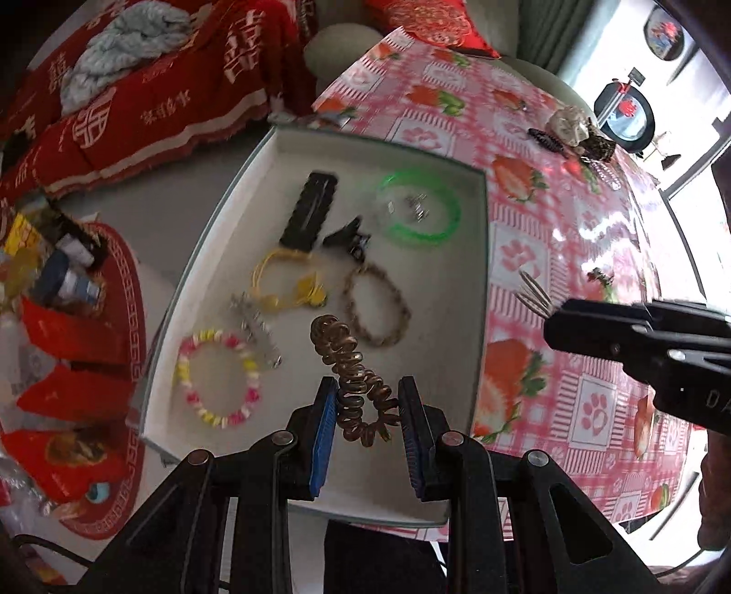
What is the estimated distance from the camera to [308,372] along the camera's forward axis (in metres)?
0.18

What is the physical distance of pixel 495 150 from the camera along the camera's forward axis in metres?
0.29

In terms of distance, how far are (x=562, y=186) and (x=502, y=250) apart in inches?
7.20

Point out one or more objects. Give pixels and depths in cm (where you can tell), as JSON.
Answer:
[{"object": "white tray", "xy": [457, 320], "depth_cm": 20.9}, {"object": "brown spiral hair tie", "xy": [352, 370]}, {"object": "yellow hair tie", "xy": [288, 283]}, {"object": "dark clip", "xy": [548, 140], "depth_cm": 31.0}, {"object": "red-covered sofa", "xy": [151, 92]}, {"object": "black clip", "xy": [309, 210], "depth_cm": 21.8}]

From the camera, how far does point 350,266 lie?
0.693ft

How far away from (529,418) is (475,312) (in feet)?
0.35

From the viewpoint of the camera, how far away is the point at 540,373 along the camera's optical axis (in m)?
0.21

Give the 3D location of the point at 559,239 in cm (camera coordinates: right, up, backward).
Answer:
(21.4, 8.1, -25.6)

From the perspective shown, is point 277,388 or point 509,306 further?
point 509,306

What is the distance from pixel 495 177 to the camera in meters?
0.27

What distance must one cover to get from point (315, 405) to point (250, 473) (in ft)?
0.13

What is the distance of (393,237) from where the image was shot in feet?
0.73

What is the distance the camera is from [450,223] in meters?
0.23

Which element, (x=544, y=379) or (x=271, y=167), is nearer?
(x=544, y=379)

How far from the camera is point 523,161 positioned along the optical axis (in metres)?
0.29

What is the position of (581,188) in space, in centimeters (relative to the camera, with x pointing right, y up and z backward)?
(31.5, 18.4, -29.8)

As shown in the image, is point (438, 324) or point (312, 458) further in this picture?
point (438, 324)

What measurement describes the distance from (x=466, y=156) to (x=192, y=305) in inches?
12.45
